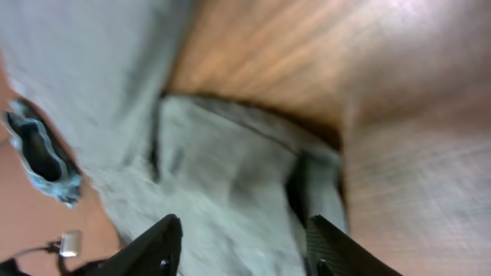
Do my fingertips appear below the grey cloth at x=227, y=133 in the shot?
Yes.

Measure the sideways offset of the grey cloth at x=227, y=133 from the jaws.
0.011m left.

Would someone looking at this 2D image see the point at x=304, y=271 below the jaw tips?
Yes.

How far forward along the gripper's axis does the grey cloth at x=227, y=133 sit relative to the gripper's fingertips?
0.076m.

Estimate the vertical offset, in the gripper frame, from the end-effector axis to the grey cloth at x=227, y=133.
0.007m up.

